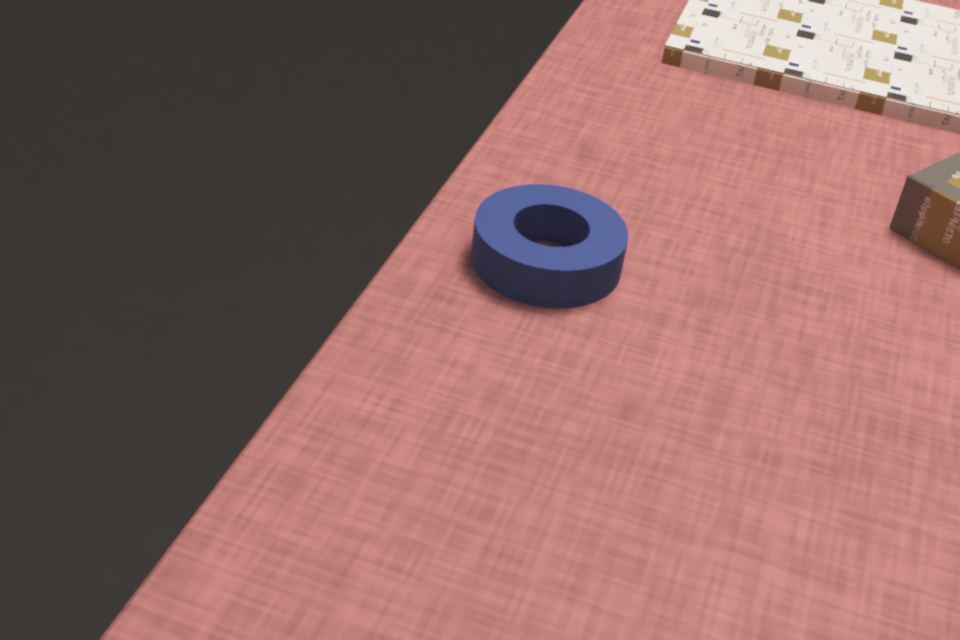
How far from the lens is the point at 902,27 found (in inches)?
29.51

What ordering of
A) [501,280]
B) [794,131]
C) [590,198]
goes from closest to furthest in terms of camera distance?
[501,280]
[590,198]
[794,131]

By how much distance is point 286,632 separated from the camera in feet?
1.23

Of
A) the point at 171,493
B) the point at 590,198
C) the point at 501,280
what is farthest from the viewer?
the point at 171,493

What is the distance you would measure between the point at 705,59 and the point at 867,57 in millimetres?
95

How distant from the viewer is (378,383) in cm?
46.7

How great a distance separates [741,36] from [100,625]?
2.805 ft

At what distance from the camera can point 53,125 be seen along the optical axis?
6.399 feet

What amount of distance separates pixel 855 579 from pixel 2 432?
3.942ft

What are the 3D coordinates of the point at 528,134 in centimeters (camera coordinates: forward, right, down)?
(62.6, 2.4, -9.1)

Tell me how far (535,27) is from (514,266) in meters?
1.97

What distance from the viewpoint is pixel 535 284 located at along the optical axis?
50.8cm

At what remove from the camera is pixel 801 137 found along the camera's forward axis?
0.65 metres

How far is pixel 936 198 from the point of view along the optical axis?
0.56 meters

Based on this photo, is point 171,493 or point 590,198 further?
point 171,493

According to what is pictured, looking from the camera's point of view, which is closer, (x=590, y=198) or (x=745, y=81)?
(x=590, y=198)

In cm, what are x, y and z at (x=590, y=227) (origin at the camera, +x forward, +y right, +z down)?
(53.0, 4.6, -3.8)

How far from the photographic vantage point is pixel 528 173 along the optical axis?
59.6 cm

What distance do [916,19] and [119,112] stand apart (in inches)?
58.93

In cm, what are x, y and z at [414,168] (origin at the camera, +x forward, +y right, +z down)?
(195.6, -10.0, -23.2)

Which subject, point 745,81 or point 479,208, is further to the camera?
point 745,81

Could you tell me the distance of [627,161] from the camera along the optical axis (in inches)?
24.18

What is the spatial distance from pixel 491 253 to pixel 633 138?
15.4 cm
